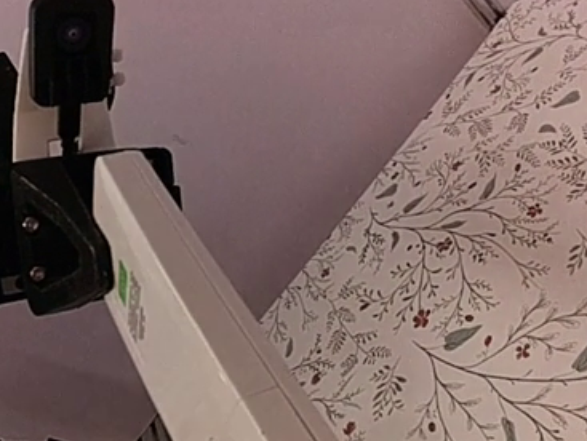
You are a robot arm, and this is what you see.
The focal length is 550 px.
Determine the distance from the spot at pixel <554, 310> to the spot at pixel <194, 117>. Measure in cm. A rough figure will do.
~45 centimetres
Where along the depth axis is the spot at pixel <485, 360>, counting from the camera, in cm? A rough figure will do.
~35 centimetres
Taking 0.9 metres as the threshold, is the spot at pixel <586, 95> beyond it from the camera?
No
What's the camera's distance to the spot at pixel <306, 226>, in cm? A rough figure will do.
~69 centimetres
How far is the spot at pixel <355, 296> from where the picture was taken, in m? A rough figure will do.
~0.52 metres
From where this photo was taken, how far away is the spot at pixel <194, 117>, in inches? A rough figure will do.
~24 inches
